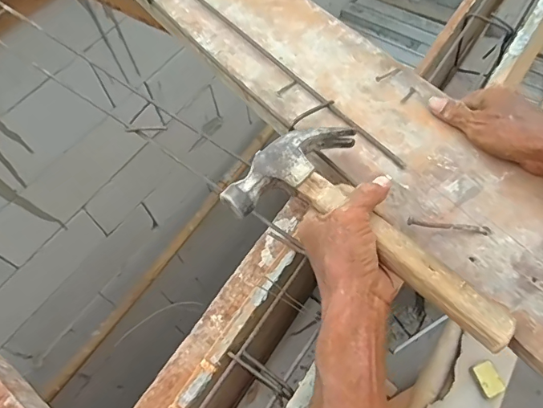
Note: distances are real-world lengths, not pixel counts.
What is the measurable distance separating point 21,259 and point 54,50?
0.605 meters

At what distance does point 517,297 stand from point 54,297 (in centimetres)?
163.4

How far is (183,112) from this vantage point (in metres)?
1.670

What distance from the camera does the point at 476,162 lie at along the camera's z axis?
41.9cm

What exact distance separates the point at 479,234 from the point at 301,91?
0.240 m

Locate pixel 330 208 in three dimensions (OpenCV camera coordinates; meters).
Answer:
(0.049, 0.004, 0.371)

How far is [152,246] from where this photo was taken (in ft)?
6.110

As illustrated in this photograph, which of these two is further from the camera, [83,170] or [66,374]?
[66,374]

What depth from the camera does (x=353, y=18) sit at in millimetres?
2258

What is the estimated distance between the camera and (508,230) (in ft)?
1.247

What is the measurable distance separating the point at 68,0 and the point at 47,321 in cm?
109.3

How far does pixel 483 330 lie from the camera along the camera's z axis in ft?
1.029

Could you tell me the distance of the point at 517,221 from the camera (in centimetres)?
38.4

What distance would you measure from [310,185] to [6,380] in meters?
0.387

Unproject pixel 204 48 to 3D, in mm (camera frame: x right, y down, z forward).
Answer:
(-80, -188, 547)

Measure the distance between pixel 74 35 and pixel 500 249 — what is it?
43.99 inches

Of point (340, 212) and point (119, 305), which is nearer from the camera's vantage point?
point (340, 212)

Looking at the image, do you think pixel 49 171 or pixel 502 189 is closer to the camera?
pixel 502 189

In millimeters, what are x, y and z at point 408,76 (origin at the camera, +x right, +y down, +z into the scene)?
(155, -143, 493)

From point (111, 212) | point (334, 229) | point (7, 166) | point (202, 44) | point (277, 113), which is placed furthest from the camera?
point (111, 212)

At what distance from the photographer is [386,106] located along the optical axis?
1.537 feet

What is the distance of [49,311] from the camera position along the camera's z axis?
5.373 ft

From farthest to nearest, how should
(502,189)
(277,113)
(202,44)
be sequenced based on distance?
1. (202,44)
2. (277,113)
3. (502,189)
